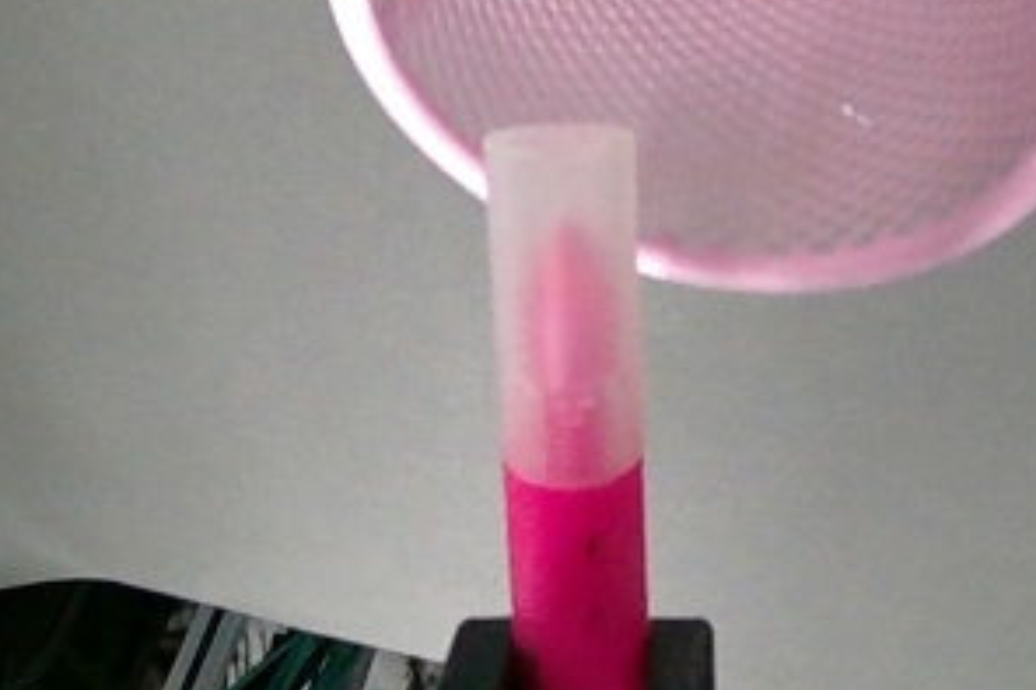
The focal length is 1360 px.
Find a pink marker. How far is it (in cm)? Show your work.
Pixel: (565, 183)
Edge pixels: (511, 600), (644, 592)
Size in the image = sqrt((644 - 511)^2 + (600 - 592)^2) = 133 px
True size: about 1.4 cm
Depth = focal length * true size / size in the image = 1360 * 1.4 / 133 = 14.3 cm
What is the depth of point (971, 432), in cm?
38.7
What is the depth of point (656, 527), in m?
0.474
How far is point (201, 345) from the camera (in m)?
0.437
